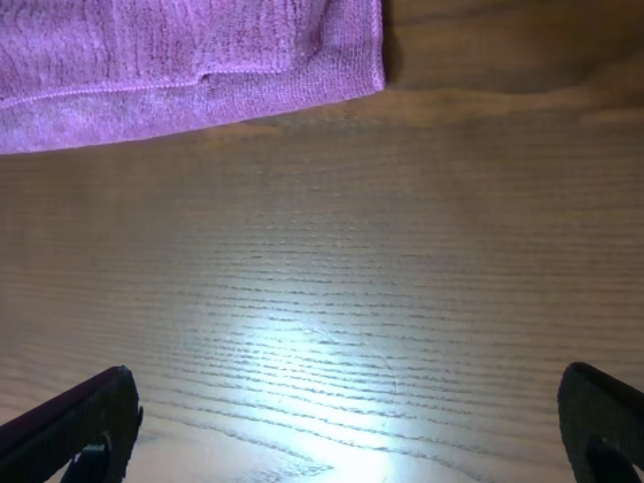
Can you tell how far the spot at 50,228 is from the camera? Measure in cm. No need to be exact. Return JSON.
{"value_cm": 27}
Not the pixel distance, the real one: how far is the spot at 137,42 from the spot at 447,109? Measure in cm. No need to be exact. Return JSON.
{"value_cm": 16}
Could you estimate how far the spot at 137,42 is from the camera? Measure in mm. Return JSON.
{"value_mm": 219}
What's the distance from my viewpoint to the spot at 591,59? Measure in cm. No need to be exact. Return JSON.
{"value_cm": 18}
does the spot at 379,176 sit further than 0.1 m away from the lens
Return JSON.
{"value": true}
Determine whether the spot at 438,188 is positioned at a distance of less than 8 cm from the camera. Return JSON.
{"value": false}
